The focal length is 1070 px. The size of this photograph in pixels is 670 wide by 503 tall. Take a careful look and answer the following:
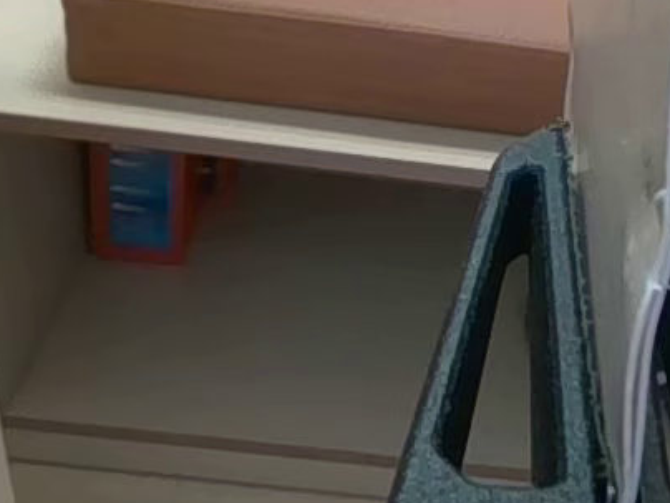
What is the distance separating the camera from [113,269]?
1316 millimetres

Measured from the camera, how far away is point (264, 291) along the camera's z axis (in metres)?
1.300

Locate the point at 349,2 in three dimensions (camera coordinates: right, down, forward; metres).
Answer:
(0.014, -0.210, 0.911)

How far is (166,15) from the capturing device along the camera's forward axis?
0.902 metres

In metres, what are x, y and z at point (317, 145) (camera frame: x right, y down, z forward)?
(-0.012, -0.089, 0.904)

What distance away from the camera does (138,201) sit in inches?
50.34

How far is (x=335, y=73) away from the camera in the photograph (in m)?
0.913

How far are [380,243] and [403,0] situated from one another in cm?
48.1

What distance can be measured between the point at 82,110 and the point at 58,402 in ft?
1.254

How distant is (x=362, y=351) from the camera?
1.236 m

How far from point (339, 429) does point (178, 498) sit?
0.586 feet

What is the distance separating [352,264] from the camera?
133.6cm

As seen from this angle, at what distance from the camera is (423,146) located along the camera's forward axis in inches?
36.03

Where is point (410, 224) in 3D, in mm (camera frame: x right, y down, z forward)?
(101, -34, 1386)

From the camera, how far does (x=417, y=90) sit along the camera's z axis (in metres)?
0.913
